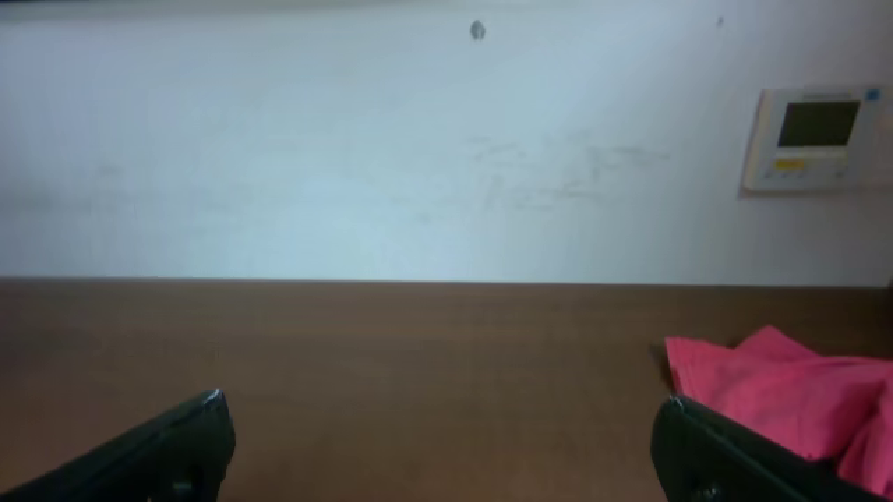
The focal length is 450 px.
Question: how far do I still have to push forward to be even with the red garment located at (x=798, y=395)
Answer: about 0.207m

Question: In which lateral direction, left or right, does the red garment located at (x=798, y=395) sit relative to the gripper?
Answer: right

